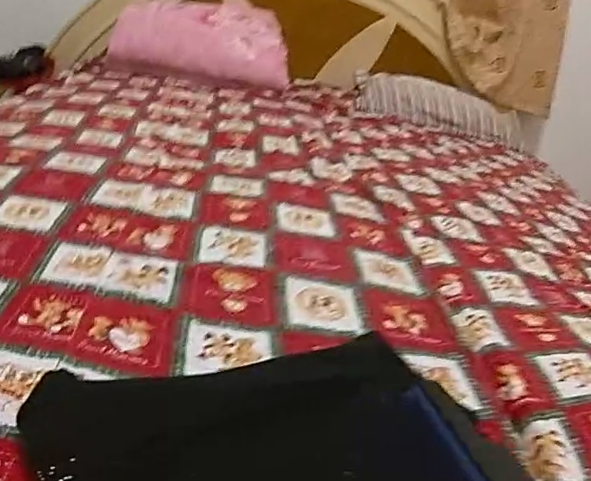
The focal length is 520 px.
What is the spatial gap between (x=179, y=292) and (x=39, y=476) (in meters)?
0.262

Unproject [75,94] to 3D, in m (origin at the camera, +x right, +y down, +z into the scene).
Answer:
(-0.525, -0.360, 1.149)

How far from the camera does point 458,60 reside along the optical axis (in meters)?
1.922

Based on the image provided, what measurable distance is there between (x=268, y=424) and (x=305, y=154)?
764mm

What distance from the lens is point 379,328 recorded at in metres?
0.509

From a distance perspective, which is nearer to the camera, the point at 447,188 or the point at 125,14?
the point at 447,188

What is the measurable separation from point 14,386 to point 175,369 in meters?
0.125

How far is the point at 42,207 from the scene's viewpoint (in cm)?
58.0

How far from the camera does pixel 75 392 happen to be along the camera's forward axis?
0.292 m

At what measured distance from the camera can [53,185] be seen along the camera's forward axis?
64.0 centimetres

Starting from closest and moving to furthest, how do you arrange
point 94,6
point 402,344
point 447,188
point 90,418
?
point 90,418 → point 402,344 → point 447,188 → point 94,6

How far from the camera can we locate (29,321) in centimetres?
39.0

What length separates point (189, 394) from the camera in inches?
12.80

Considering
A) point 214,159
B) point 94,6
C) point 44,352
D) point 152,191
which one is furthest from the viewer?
point 94,6

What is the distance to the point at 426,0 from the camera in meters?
1.843

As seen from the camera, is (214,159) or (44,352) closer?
(44,352)

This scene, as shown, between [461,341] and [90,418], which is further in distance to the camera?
[461,341]

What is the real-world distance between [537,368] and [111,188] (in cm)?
57.1

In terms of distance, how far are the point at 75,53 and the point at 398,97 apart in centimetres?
121.5

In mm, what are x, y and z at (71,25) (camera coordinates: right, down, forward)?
(-835, -841, 1751)

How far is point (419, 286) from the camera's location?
24.15 inches

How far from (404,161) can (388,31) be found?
980mm

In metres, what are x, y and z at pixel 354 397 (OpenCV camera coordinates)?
(0.044, 0.110, 0.360)
